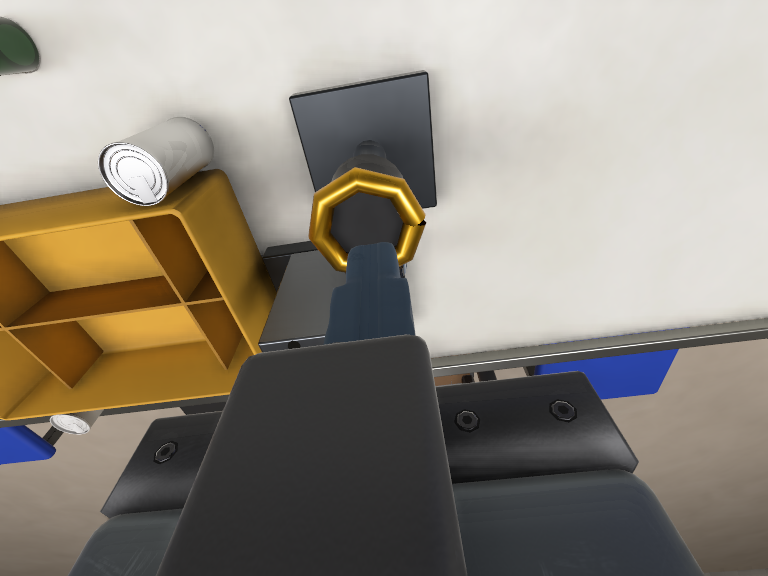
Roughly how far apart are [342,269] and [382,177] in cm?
7.2

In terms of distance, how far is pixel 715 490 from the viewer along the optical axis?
8.928 ft

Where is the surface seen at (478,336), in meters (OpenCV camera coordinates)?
(0.158, 0.081, 0.578)

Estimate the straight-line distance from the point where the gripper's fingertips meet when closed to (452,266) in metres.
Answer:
0.352

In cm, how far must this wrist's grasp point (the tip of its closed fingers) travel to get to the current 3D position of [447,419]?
9.9

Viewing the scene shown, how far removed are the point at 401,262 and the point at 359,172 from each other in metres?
0.070

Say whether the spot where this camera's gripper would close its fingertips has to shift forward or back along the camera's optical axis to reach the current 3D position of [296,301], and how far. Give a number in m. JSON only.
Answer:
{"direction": "forward", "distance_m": 0.197}

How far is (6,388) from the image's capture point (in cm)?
49.5

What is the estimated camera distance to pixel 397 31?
333mm

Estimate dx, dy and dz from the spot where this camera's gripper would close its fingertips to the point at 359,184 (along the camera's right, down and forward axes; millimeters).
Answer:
(-12, -56, 57)

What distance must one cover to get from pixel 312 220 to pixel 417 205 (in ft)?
0.232

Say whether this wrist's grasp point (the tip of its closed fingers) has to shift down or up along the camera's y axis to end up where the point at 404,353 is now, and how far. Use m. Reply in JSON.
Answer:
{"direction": "down", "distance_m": 0.018}

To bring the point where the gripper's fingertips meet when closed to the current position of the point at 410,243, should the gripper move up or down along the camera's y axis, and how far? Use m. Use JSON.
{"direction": "up", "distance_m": 0.023}

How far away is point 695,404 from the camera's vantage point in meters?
2.034

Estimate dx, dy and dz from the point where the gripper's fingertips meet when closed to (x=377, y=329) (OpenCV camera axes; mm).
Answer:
(2, 21, -53)

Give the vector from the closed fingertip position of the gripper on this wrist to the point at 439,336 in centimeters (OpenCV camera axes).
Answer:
(9.6, 8.9, 41.8)

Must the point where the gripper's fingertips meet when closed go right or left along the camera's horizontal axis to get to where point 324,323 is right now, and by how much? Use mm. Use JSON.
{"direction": "left", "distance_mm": 52}

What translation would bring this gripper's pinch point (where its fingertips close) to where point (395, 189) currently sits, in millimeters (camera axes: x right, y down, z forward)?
(11, -54, 59)

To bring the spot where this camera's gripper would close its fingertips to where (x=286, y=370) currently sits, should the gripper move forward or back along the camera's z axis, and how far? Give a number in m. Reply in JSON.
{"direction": "back", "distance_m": 0.104}

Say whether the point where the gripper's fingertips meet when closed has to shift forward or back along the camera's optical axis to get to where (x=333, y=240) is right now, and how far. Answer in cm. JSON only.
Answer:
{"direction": "forward", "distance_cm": 8.6}
